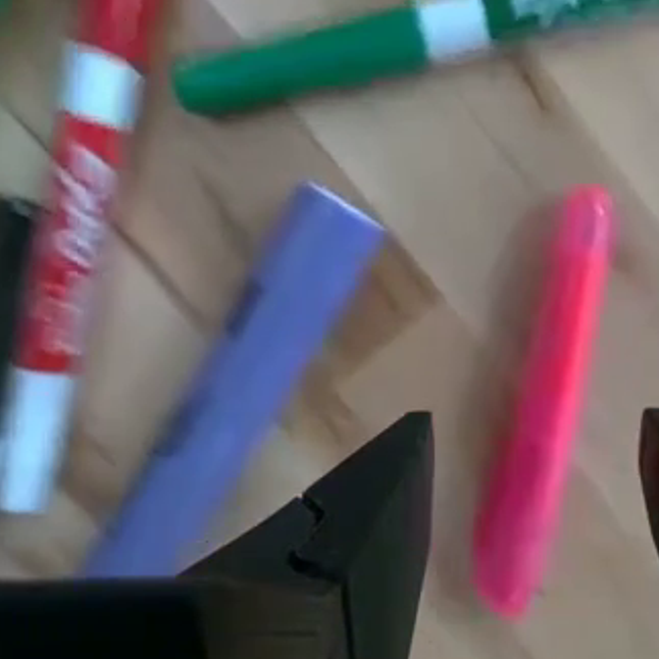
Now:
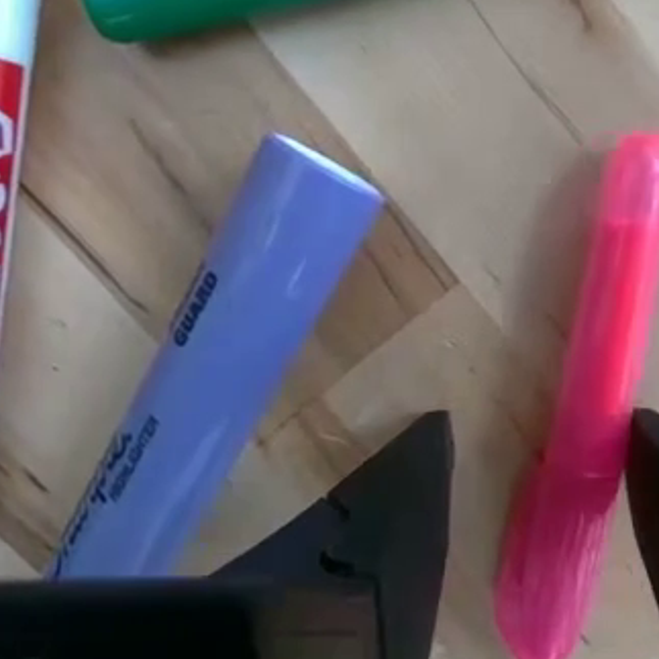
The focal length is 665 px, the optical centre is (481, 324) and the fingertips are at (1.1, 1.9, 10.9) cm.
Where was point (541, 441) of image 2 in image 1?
[507, 423]
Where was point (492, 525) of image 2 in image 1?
[467, 493]
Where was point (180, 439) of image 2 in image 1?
[221, 419]
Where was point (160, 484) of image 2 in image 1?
[208, 448]
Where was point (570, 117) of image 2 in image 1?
[530, 175]
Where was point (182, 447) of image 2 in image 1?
[222, 425]
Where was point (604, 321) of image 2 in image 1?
[560, 328]
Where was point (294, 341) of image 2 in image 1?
[317, 339]
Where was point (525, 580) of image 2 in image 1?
[494, 538]
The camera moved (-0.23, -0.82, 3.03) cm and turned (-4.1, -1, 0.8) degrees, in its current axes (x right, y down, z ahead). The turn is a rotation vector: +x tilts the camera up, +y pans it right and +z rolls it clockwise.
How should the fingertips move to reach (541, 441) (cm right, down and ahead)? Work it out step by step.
In image 1: (507, 423)
Lens distortion: small
Without the rotation = (507, 423) rotated by (4.1, 1, -0.8) degrees = (519, 374)
Shift in y = 374 - 441 = -67 px
Pixels from centre = 374 - 324 = 50 px
Depth = (focal length * move down - pixels from centre * move ahead) / shift = (665 * (-0.82) - 50 * 3.03) / (-67) = (-545.3 - 151.5) / (-67) = -696.8 / (-67) = 10.4 cm
Right of the camera = (x - centre x) * depth / focal length = (541 - 481) * 10.4 / 665 = 0.9 cm
Down from the camera = (y - centre y) * depth / focal length = (441 - 324) * 10.4 / 665 = 1.8 cm
From the fingertips = (right, down, depth) - fingertips = (0.9, 1.8, 10.4) - (1.1, 1.9, 10.9) = (-0.2, -0.1, -0.5) cm
Between the fingers? yes
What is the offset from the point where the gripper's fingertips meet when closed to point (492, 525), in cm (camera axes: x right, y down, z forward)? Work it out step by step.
In image 1: (467, 493)
Lens distortion: small
Without the rotation = (467, 493) rotated by (4.1, 1, -0.8) degrees = (481, 443)
Shift in y = 443 - 525 = -82 px
Pixels from centre = 443 - 324 = 119 px
Depth = (focal length * move down - pixels from centre * move ahead) / shift = (665 * (-0.82) - 119 * 3.03) / (-82) = (-545.3 - 360.57) / (-82) = -905.87 / (-82) = 11.0 cm
Right of the camera = (x - centre x) * depth / focal length = (492 - 481) * 11.0 / 665 = 0.2 cm
Down from the camera = (y - centre y) * depth / focal length = (525 - 324) * 11.0 / 665 = 3.3 cm
From the fingertips = (right, down, depth) - fingertips = (0.2, 3.3, 11.0) - (1.1, 1.9, 10.9) = (-0.9, 1.4, 0.1) cm
Between the fingers? maybe
